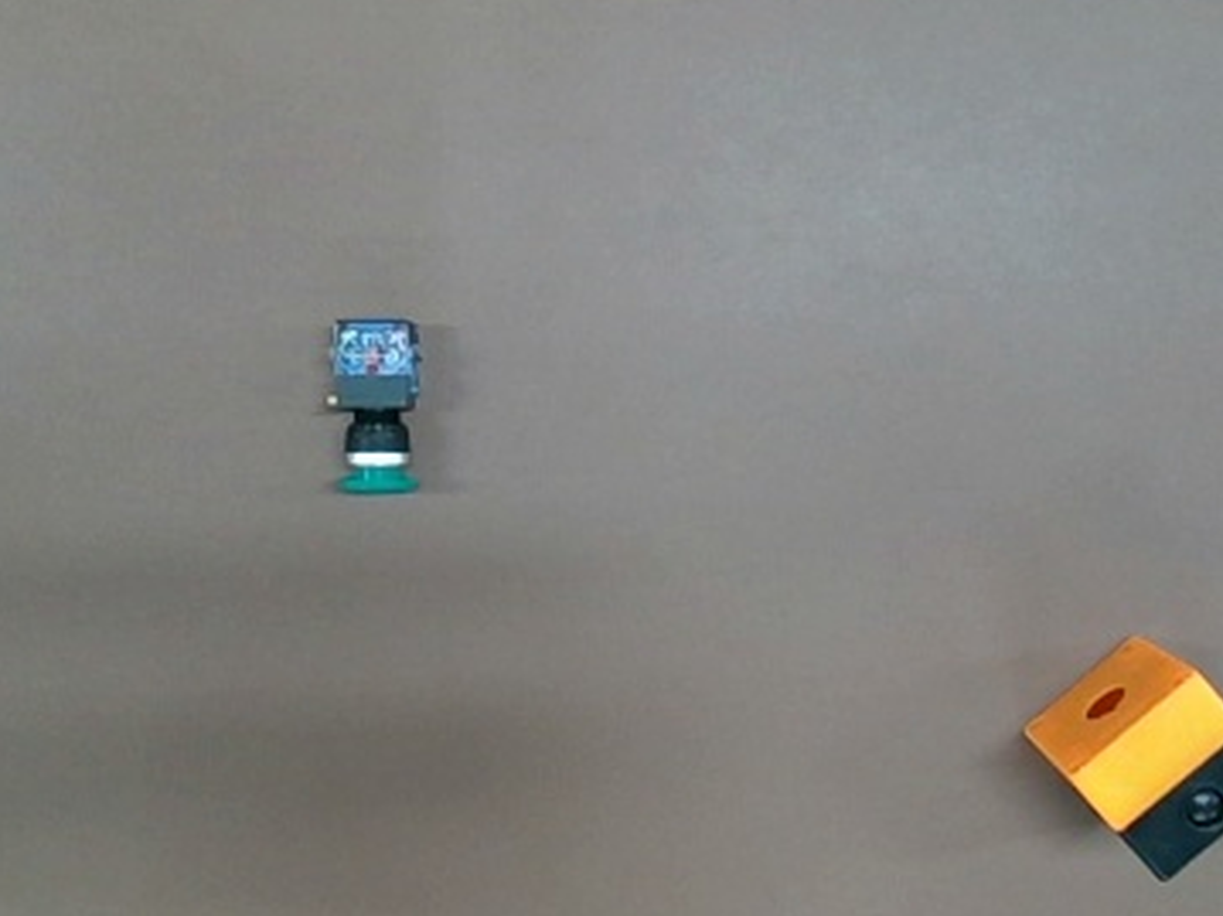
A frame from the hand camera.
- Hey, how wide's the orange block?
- The orange block: about 2.7 in.
